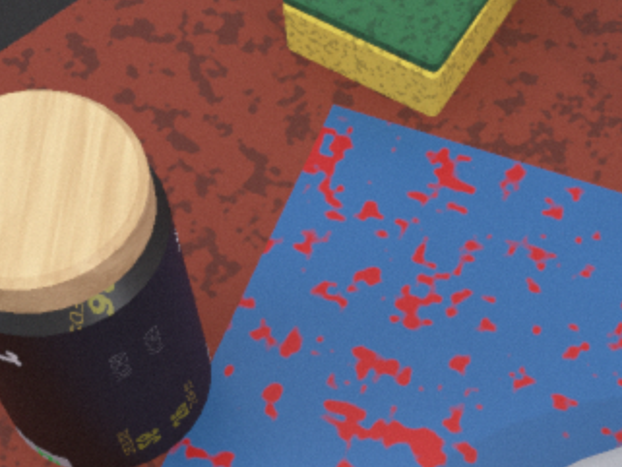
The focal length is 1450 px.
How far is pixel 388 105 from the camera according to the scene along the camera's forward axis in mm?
495

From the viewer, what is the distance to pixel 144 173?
0.35 meters

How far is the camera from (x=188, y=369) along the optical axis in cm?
40.8

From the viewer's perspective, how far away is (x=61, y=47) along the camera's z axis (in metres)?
0.51

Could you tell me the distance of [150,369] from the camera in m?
0.39

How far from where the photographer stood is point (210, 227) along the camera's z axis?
1.554 feet
